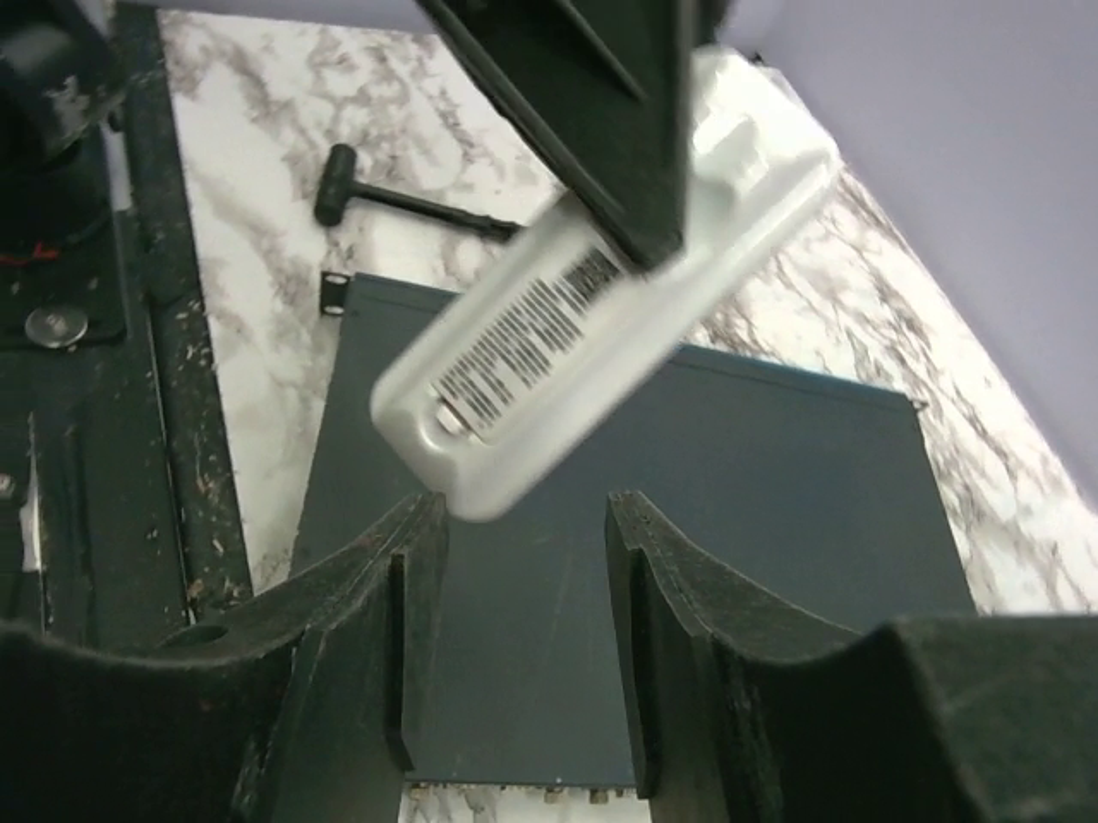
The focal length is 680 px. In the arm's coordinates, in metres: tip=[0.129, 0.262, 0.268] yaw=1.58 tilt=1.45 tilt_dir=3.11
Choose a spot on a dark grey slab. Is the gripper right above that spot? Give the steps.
Dark grey slab: at (795, 472)
Going straight down, the gripper lands at: (386, 702)
Offset right in the picture ≈ 0.254 m
Offset up in the picture ≈ 0.152 m
Picture right, in the arm's axes = (cos(yaw), sin(yaw)) = (cos(1.58), sin(1.58)) = (-0.009, 1.000)
Picture up, in the arm's axes = (-sin(yaw), cos(yaw)) = (-1.000, -0.009)
Move = offset right · picture right + offset up · picture up = 0.254 · (-0.009, 1.000) + 0.152 · (-1.000, -0.009) = (-0.154, 0.253) m
Goal = tip + move = (0.129, 0.262) + (-0.154, 0.253) = (-0.025, 0.515) m
Length of the move = √((-0.154)² + 0.253²) = 0.296 m
Lined up (within 0.02 m)? 0.296 ≥ 0.02, so no
